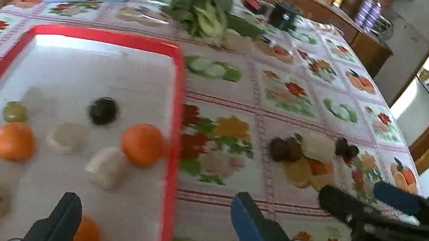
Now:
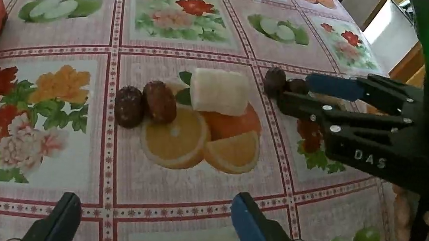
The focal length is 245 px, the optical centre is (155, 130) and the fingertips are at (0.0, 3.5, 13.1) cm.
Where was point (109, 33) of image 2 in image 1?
[252, 98]
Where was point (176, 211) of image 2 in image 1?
[302, 210]
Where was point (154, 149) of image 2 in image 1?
[289, 175]
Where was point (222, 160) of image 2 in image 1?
[318, 187]
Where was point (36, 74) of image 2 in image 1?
[213, 115]
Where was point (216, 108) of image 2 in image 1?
[318, 156]
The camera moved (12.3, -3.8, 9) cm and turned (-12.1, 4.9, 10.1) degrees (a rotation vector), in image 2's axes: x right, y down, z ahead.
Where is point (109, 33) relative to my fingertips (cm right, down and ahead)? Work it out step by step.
Match in image 1: (252, 98)
Lens distortion: too large to triangulate
Depth ≈ 19.2 cm
Right of the camera ≈ -3.9 cm
Down from the camera ≈ -8.2 cm
From the fingertips = (right, down, depth) - fingertips = (-3.9, -8.2, 19.2) - (0.0, 3.5, 13.1) = (-3.9, -11.7, 6.1) cm
If I closed now, would that point be between the fingertips? no
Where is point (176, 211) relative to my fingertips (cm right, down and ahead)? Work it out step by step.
Match in image 1: (302, 210)
Lens distortion: too large to triangulate
Depth ≈ 13.5 cm
Right of the camera = (x - centre x) · depth / focal length = (176 - 155) · 13.5 / 245 = 1.2 cm
Down from the camera = (y - centre y) · depth / focal length = (211 - 130) · 13.5 / 245 = 4.5 cm
From the fingertips = (right, down, depth) - fingertips = (1.2, 4.5, 13.5) - (0.0, 3.5, 13.1) = (1.2, 1.0, 0.4) cm
If I closed now, would that point be between the fingertips? maybe
